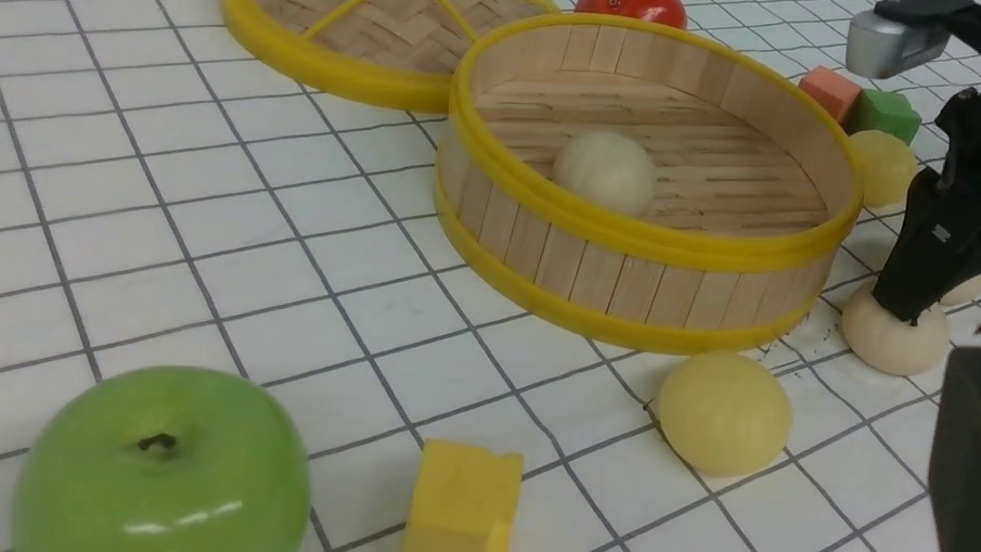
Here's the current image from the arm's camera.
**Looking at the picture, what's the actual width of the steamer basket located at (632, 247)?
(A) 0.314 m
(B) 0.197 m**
(B)

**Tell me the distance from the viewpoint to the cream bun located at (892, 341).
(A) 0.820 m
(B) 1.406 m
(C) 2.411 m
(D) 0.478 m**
(D)

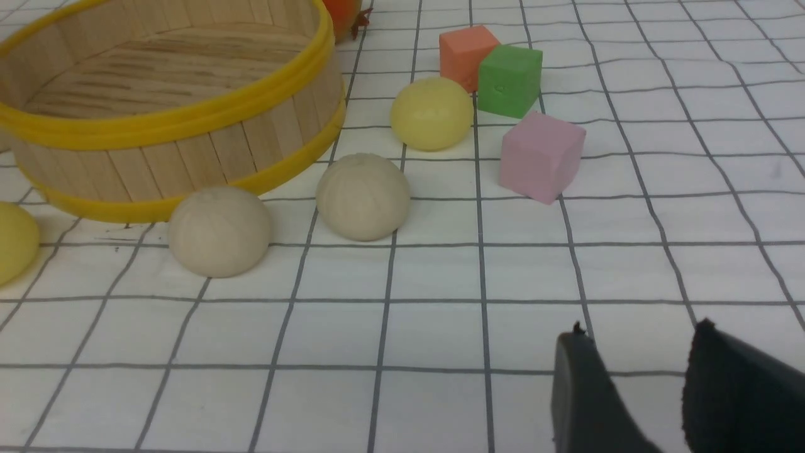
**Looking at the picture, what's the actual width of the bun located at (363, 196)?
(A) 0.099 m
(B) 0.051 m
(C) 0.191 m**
(B)

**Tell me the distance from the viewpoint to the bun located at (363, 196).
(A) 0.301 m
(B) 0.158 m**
(A)

